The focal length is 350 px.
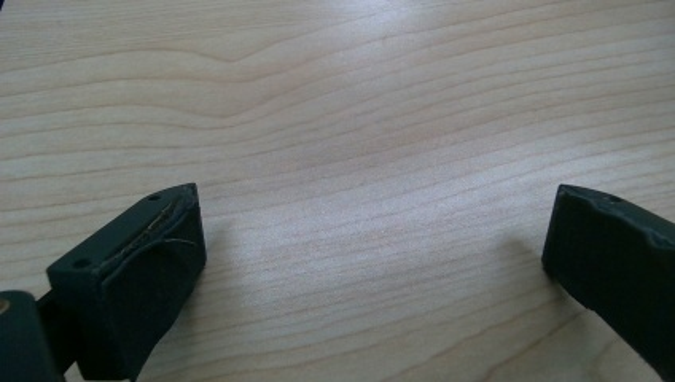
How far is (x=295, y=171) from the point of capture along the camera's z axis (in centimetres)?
10.7

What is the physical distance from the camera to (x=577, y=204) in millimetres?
72

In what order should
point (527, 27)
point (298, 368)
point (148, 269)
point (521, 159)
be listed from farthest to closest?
point (527, 27)
point (521, 159)
point (298, 368)
point (148, 269)

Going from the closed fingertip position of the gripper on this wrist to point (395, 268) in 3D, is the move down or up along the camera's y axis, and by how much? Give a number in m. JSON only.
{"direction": "down", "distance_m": 0.019}

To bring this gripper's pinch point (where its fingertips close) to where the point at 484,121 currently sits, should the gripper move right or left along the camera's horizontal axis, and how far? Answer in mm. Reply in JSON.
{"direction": "right", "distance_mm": 39}

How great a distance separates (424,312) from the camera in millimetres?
91

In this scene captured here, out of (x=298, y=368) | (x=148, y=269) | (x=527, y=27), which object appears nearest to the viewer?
(x=148, y=269)

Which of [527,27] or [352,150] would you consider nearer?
[352,150]

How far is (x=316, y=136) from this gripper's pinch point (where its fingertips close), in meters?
0.026

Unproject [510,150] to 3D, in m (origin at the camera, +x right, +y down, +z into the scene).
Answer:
(0.055, -0.013, 0.110)

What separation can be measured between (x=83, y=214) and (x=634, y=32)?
0.201 metres

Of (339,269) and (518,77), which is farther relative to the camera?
(518,77)

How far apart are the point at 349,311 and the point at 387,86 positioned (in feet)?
0.247

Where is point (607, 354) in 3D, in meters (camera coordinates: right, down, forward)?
(0.068, 0.041, 0.087)

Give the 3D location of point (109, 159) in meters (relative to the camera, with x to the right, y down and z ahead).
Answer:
(-0.072, -0.010, 0.108)

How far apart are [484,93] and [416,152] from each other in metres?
0.035

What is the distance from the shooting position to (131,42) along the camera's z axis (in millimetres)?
129

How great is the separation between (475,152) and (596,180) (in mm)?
37

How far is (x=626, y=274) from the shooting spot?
0.202ft

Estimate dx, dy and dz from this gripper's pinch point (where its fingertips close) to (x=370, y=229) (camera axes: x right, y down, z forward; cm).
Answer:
(-0.1, 0.9, -1.2)

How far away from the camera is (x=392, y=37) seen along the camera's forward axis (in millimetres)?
129

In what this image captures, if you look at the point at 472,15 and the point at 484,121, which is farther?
the point at 472,15

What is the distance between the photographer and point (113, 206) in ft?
0.335

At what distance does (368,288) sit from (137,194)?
0.242ft

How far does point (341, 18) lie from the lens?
133 mm

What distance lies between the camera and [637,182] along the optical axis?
0.105 metres

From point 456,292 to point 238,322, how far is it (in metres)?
0.058
